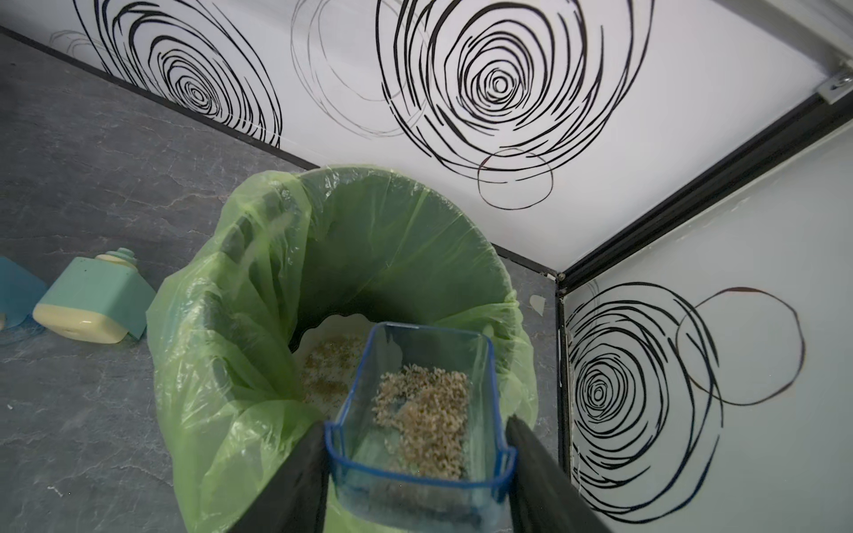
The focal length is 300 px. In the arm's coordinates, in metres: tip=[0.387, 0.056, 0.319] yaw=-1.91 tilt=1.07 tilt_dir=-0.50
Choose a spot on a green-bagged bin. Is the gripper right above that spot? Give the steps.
Green-bagged bin: pixel (383, 194)
Where the gripper would land: (344, 463)
Error right in the image ≈ -0.012 m (measured parallel to the ground, though from here the point appears right of the landing spot)
Error up in the image ≈ 0.171 m
Image right, in the arm's axes = (cos(yaw), sin(yaw)) = (cos(-1.91), sin(-1.91)) = (-0.333, -0.943)
Image up, in the arm's axes = (-sin(yaw), cos(yaw)) = (0.943, -0.333)
Move = error right × image right + error up × image up = -0.012 × (-0.333, -0.943) + 0.171 × (0.943, -0.333) = (0.165, -0.046) m
New position = tip + move = (0.387, 0.056) + (0.165, -0.046) = (0.552, 0.010) m
Length of the move = √(0.165² + (-0.046)²) = 0.171 m
Lined up (within 0.02 m)? 0.171 ≥ 0.02, so no
